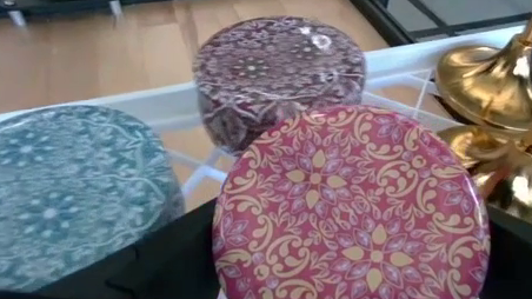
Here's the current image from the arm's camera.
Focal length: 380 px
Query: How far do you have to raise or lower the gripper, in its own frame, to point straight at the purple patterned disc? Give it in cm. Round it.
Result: 4 cm up in the tool frame.
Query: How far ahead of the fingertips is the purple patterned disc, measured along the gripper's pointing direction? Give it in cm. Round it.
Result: The purple patterned disc: 4 cm.
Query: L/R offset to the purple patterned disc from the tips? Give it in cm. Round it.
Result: 2 cm left, roughly.
